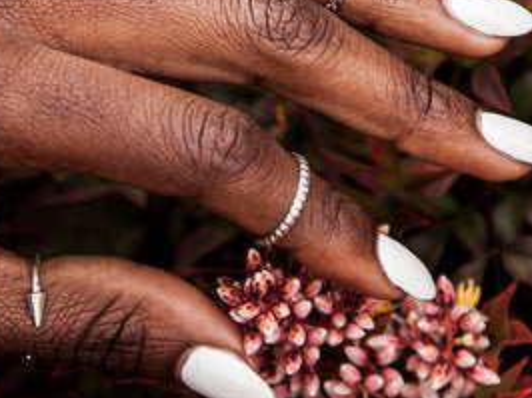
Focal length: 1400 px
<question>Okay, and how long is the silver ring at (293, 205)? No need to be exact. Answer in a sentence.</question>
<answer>Physically, the silver ring at (293, 205) is about 2 cm in length.</answer>
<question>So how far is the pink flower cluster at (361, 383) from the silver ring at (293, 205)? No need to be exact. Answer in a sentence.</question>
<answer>The estimated distance from the silver ring at (293, 205) to the pink flower cluster at (361, 383) is 4 cm.</answer>
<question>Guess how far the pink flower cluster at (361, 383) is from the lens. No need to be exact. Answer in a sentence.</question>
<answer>The camera is separated from the pink flower cluster at (361, 383) by 28 cm.</answer>
